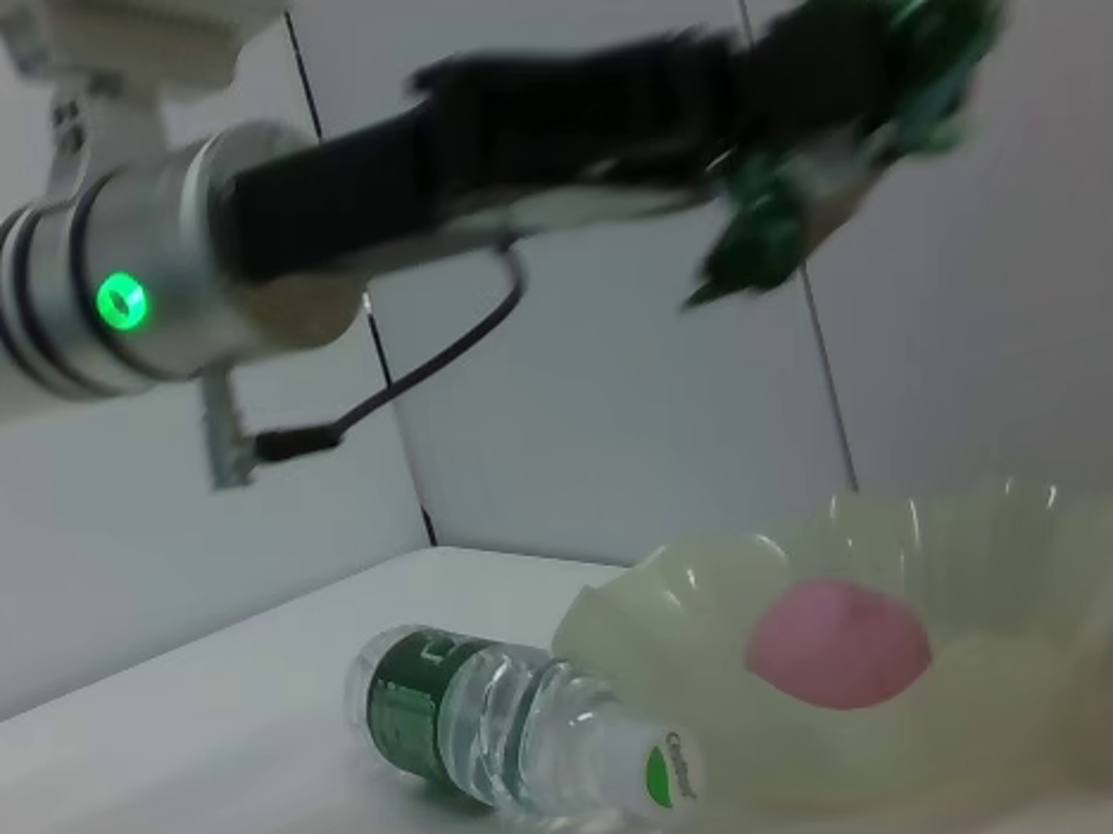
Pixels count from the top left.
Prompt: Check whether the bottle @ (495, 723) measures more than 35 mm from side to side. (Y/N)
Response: Y

